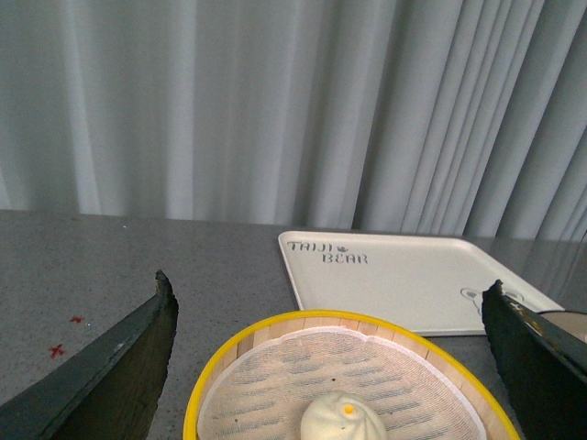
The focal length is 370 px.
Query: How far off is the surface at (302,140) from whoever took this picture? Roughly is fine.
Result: 26 in.
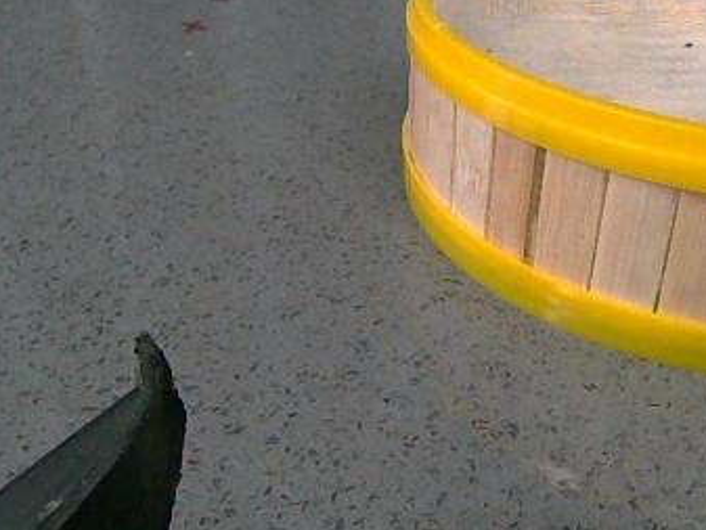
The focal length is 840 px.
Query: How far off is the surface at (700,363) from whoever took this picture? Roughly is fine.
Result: 8 in.
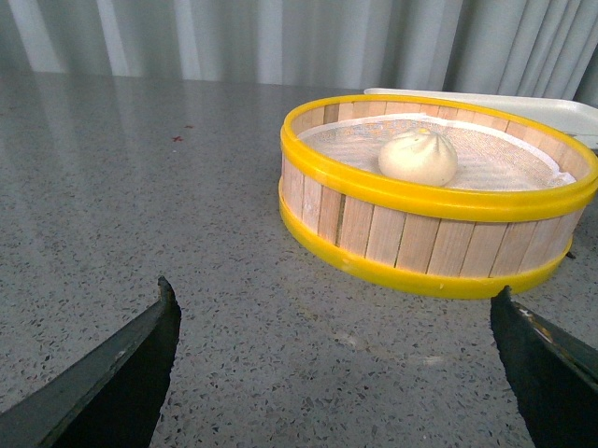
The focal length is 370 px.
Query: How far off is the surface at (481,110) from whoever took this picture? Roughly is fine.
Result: 14 in.
